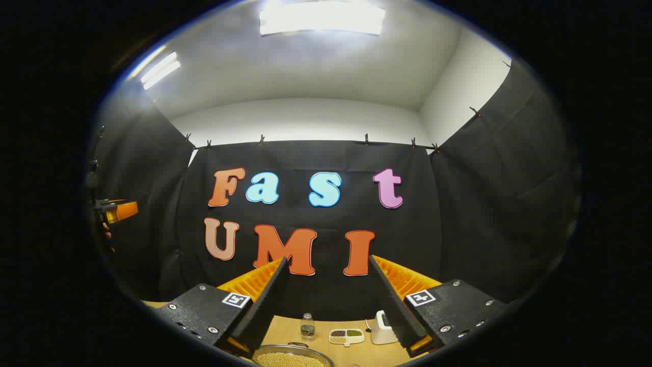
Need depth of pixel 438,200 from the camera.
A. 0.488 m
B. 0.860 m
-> B. 0.860 m
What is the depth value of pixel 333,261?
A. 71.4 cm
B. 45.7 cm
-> A. 71.4 cm
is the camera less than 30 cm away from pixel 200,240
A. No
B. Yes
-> A. No
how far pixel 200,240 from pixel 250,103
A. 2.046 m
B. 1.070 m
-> A. 2.046 m
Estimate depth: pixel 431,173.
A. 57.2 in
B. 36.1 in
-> B. 36.1 in
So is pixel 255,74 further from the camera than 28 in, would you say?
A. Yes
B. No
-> A. Yes
